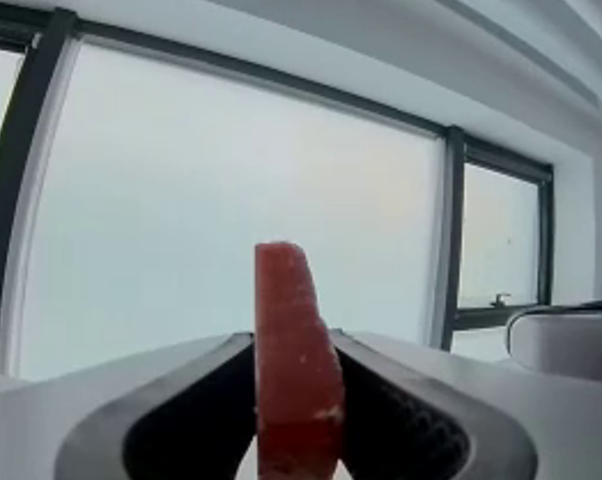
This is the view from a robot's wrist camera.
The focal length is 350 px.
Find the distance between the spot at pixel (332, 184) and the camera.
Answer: Approximately 132.4 centimeters
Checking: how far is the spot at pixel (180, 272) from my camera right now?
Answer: Approximately 111.0 centimeters
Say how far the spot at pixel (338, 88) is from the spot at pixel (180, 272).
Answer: Approximately 88.3 centimeters
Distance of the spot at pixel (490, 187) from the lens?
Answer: Approximately 166.6 centimeters
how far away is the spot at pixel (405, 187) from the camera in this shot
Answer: Approximately 147.8 centimeters
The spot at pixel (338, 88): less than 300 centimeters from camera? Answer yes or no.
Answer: Yes
